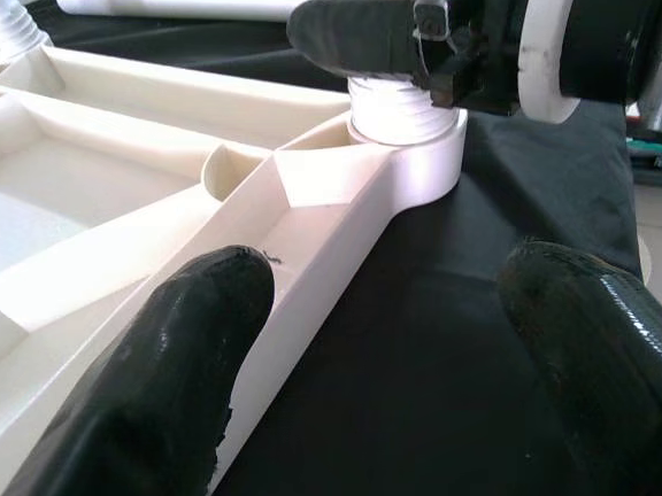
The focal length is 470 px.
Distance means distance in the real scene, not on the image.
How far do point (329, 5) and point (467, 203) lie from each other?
0.372 feet

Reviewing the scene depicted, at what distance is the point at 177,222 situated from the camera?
0.685ft

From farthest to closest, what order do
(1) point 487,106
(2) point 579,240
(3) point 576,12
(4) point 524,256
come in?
1. (2) point 579,240
2. (1) point 487,106
3. (3) point 576,12
4. (4) point 524,256

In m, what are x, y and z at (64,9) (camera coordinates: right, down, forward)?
(-0.253, -0.227, 0.448)

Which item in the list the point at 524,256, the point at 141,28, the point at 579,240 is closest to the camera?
the point at 524,256

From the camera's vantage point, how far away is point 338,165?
207 mm

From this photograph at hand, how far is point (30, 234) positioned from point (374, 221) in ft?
0.56

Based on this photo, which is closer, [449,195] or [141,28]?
[449,195]

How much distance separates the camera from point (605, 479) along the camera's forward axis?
6.7 centimetres

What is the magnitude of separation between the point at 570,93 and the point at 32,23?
0.35 m

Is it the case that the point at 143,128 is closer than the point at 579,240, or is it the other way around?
the point at 579,240

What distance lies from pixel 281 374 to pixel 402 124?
109mm

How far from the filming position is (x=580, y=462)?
0.238ft

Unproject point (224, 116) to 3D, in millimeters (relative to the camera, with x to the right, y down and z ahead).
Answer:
(-63, -78, 279)

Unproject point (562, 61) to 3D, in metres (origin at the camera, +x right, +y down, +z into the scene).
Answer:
(0.065, -0.053, 0.129)

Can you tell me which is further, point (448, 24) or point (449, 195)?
point (449, 195)

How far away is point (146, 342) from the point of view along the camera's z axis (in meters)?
0.06

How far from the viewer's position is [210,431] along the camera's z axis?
7.1cm

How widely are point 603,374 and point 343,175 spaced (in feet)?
0.51

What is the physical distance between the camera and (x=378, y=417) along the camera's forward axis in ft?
0.53

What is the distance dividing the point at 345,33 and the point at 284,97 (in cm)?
11.0

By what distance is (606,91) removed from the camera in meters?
0.13

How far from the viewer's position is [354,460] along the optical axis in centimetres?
15.3
